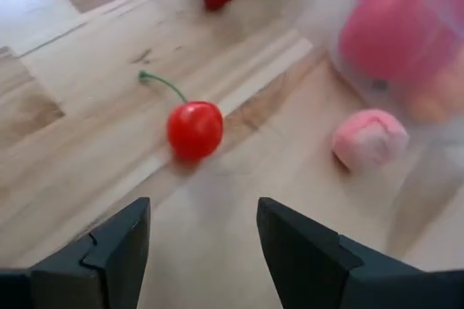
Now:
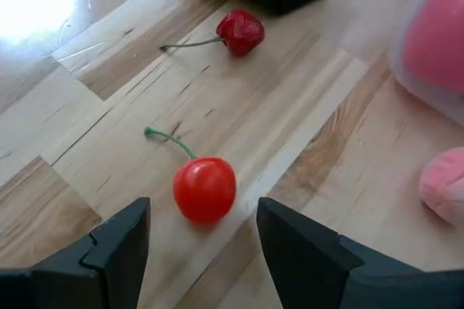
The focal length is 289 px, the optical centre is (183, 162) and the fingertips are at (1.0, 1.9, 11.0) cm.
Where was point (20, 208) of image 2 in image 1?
out of view
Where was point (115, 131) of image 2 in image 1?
[89, 42]
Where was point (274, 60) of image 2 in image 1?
[240, 22]
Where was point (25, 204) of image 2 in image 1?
out of view
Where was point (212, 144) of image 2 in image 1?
[176, 74]
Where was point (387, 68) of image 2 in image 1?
[326, 51]
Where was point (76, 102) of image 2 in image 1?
[53, 6]
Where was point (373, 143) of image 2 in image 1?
[306, 104]
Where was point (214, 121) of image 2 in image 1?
[181, 56]
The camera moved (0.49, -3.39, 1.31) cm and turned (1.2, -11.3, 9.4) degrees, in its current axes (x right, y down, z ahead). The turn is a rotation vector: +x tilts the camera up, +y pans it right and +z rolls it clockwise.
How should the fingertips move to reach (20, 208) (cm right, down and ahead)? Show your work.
Same point in image 1: out of view, so can't triangulate
Estimated depth ≈ 11.5 cm
Right of the camera = (x - centre x) × depth / focal length = (20 - 183) × 11.5 / 289 = -6.5 cm
Down from the camera = (y - centre y) × depth / focal length = (208 - 162) × 11.5 / 289 = 1.8 cm
From the fingertips = (right, down, depth) - fingertips = (-6.5, 1.8, 11.5) - (1.0, 1.9, 11.0) = (-7.5, -0.1, 0.5) cm
Would closing now pinch that exact spot? no
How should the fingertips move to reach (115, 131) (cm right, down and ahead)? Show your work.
Same point in image 1: (89, 42)
Lens distortion: small
Without the rotation = (89, 42) rotated by (-1.2, 11.3, -9.4) degrees = (133, 66)
Disparity in y = 66 - 131 = -65 px
Pixels from centre = 66 - 162 = -96 px
Depth = (focal length × move down - pixels from centre × move ahead) / disparity = (289 × (-3.39) - (-96) × 1.31) / (-65) = (-979.71 - (-125.76)) / (-65) = -853.95 / (-65) = 13.1 cm
Right of the camera = (x - centre x) × depth / focal length = (115 - 183) × 13.1 / 289 = -3.1 cm
Down from the camera = (y - centre y) × depth / focal length = (131 - 162) × 13.1 / 289 = -1.4 cm
From the fingertips = (right, down, depth) - fingertips = (-3.1, -1.4, 13.1) - (1.0, 1.9, 11.0) = (-4.1, -3.3, 2.1) cm
Would closing now pinch that exact spot? no
